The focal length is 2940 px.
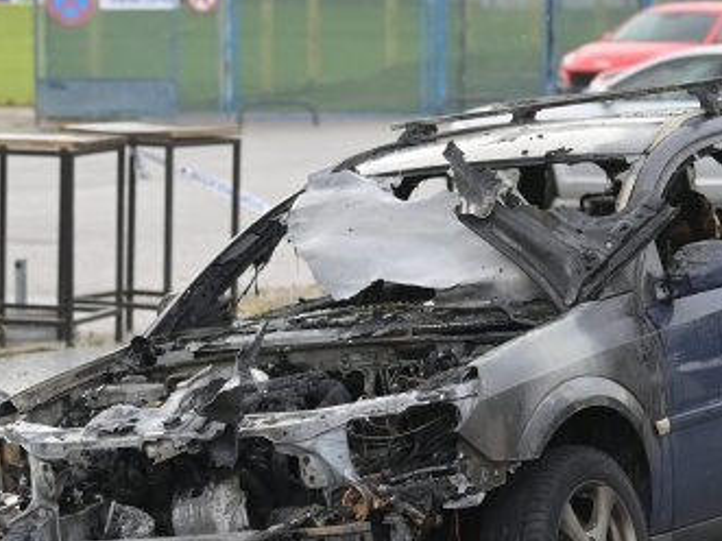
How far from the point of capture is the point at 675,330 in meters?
8.44

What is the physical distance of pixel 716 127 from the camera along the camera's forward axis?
913 cm

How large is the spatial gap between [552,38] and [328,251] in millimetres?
34582

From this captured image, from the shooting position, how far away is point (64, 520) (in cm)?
775

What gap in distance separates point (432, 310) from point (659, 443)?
0.75m

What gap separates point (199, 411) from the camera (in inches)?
295

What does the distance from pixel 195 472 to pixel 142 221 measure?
14758 millimetres

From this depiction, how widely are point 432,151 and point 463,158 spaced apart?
0.85 metres

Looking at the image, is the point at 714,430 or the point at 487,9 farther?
the point at 487,9

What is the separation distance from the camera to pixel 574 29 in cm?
4368

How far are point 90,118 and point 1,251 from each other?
25.4 meters

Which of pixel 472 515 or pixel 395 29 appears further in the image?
pixel 395 29

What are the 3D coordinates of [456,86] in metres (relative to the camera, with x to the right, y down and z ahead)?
(1.39, -2.68, 42.67)

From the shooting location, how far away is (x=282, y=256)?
20091 mm

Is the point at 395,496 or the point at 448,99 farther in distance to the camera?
the point at 448,99

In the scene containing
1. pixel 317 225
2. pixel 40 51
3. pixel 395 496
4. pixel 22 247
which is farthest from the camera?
pixel 40 51

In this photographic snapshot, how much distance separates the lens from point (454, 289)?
338 inches

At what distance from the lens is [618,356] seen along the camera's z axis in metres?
8.18

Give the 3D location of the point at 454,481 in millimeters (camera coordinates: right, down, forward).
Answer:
(241, 542, 7562)

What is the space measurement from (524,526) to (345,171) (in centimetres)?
194

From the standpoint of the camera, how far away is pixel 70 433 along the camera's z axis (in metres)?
7.74

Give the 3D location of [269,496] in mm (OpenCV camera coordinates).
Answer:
(-235, 581, 7593)

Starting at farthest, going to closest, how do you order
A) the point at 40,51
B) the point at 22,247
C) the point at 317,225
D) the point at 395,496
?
1. the point at 40,51
2. the point at 22,247
3. the point at 317,225
4. the point at 395,496
